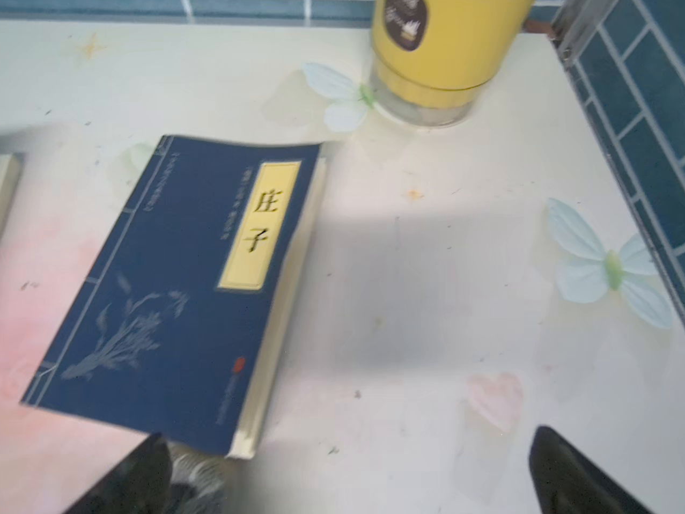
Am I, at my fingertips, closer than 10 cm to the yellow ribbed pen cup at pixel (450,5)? No
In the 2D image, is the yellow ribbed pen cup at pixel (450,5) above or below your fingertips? Above
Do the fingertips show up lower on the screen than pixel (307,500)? No
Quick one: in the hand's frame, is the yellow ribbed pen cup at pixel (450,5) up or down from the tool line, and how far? Up: 10.5 cm
